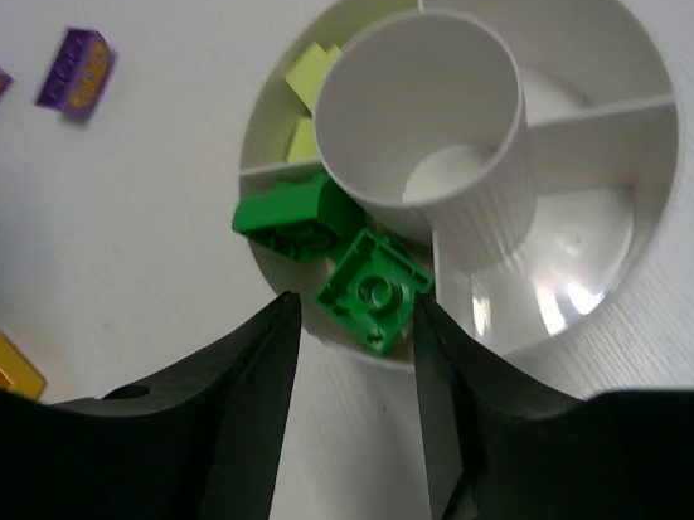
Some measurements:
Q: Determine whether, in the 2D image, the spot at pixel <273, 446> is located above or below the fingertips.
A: Below.
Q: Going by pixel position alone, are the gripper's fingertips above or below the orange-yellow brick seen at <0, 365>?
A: Above.
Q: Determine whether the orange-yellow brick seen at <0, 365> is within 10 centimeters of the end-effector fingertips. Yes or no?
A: No.
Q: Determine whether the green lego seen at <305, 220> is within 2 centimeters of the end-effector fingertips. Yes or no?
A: No.
